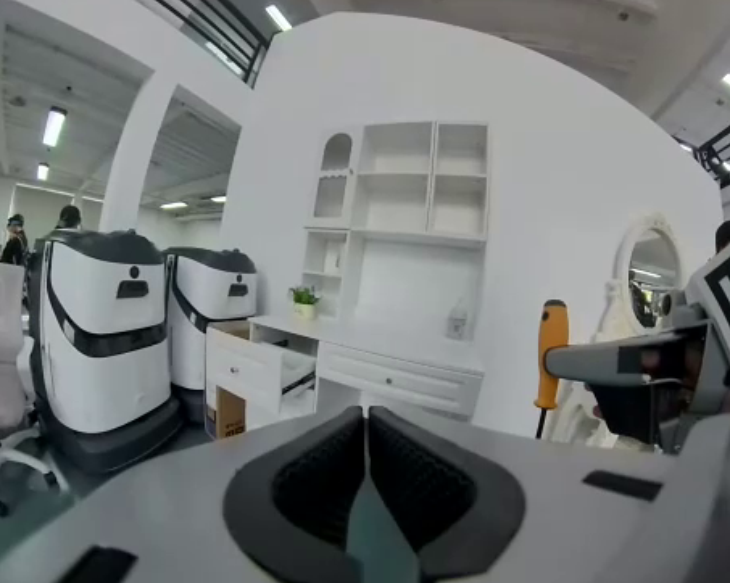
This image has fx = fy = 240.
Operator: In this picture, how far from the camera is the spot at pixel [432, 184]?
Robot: ~111.8 cm
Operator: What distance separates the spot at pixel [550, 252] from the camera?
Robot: ~110.2 cm
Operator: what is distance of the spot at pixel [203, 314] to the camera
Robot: ~121.4 cm
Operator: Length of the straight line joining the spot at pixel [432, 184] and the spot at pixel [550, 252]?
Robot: ~72.7 cm
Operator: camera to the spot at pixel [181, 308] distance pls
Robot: ~118.8 cm
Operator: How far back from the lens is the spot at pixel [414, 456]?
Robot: ~7.5 cm
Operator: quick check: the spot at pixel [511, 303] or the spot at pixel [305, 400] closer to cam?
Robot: the spot at pixel [305, 400]
